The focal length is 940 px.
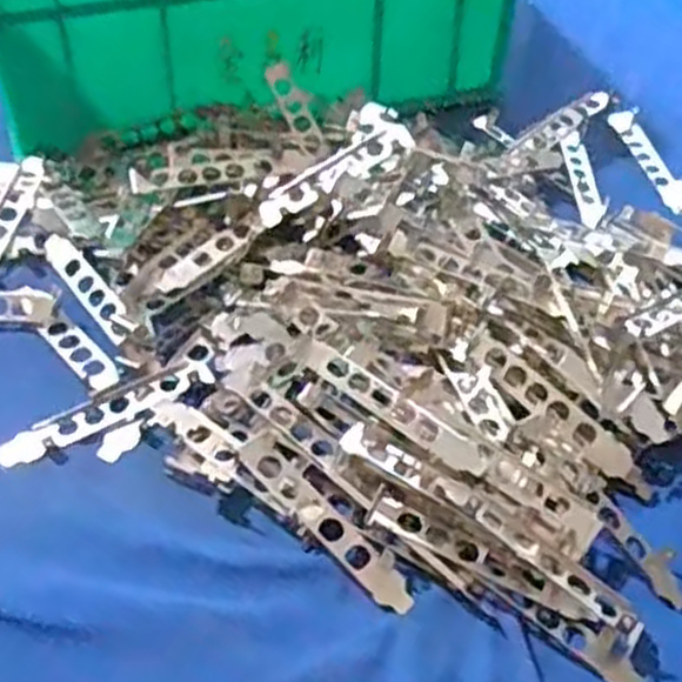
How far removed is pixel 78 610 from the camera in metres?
0.466

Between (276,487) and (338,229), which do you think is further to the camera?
(338,229)

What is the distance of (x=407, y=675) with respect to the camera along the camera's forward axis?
43.9 cm

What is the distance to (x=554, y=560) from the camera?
45.9cm

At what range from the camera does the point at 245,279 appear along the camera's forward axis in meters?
0.610

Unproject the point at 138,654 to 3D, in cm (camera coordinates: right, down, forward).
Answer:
(-9.5, 14.7, 45.2)

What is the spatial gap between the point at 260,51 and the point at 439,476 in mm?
377

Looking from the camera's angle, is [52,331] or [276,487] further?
[52,331]

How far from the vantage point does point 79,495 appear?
511 mm

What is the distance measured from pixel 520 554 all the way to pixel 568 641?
0.046 meters

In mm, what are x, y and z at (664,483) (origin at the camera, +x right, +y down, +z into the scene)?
(178, 78, 511)

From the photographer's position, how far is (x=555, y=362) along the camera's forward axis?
1.766ft

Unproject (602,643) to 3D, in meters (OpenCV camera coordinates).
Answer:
(0.124, 0.143, 0.445)

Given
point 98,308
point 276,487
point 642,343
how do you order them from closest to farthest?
point 276,487 < point 642,343 < point 98,308

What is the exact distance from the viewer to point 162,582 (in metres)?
0.474

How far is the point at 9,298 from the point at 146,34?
210 mm

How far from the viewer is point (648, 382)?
0.531 m

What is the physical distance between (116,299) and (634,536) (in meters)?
0.342

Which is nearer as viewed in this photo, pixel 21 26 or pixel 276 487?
pixel 276 487

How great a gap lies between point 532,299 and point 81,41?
357 millimetres

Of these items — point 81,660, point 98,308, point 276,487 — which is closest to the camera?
point 81,660

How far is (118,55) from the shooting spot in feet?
2.218

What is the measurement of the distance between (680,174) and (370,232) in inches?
10.43
